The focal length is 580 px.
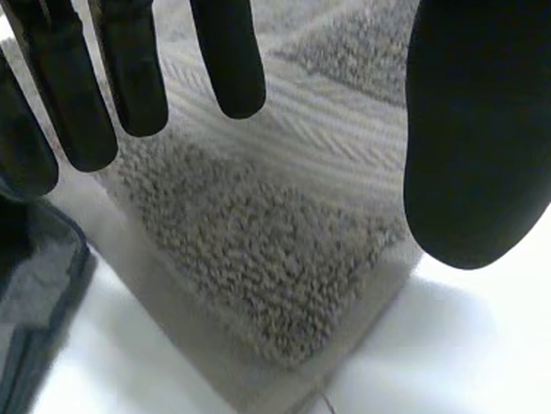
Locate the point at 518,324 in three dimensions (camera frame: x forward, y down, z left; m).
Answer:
(0.152, 0.030, -0.061)

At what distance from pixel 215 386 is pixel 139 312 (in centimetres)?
4.1

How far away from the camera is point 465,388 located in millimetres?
142

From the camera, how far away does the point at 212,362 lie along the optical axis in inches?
6.57

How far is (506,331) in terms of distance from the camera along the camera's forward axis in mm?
151

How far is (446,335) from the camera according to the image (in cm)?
15.2

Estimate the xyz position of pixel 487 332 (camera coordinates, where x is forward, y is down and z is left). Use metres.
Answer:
(0.150, 0.032, -0.053)

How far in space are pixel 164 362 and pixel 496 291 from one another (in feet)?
0.317

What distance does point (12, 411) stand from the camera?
0.167 metres

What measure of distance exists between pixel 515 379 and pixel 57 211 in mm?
162

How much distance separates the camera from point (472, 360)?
5.76 inches

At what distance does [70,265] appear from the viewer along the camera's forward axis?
0.659ft

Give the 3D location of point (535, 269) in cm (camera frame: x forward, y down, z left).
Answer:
(16.1, 1.7, -6.9)

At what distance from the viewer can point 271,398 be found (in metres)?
0.154

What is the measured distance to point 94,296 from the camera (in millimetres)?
196
